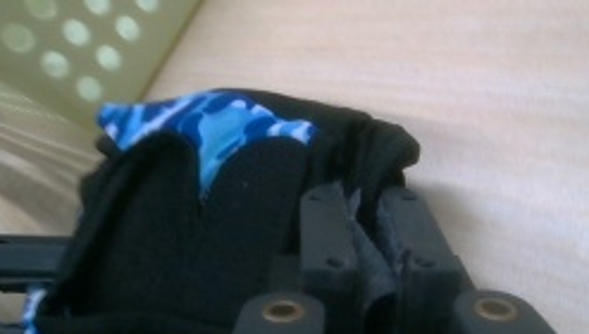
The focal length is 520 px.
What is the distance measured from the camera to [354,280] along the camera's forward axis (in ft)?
0.238

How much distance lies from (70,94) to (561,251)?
18.2cm

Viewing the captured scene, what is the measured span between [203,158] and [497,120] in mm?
68

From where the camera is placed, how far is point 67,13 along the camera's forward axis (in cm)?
20.0

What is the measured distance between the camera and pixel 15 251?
0.145 m

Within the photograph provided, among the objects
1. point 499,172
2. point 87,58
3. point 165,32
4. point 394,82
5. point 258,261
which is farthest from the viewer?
point 165,32

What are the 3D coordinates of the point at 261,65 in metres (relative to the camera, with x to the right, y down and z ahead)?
(-0.012, -0.037, 0.190)

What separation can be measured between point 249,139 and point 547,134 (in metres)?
0.064

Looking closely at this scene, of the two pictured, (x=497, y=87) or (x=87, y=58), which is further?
(x=87, y=58)

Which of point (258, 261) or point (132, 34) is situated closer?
point (258, 261)

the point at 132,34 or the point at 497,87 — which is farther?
the point at 132,34

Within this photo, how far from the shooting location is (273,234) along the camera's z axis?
0.302ft

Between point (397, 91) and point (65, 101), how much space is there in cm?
13.3

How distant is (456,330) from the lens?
0.214 feet

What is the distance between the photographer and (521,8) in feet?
0.435

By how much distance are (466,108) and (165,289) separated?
8.3 centimetres

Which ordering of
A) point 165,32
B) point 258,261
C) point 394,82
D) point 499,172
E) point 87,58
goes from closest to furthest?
1. point 258,261
2. point 499,172
3. point 394,82
4. point 87,58
5. point 165,32

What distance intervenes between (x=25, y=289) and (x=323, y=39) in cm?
12.0

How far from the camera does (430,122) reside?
0.132 m

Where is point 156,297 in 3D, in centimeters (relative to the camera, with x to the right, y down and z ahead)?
(-2.5, 2.4, 9.5)

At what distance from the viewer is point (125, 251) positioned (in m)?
0.102

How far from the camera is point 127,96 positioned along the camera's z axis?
223 millimetres

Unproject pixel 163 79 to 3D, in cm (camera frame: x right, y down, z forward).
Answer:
(-5.7, -3.8, 23.0)
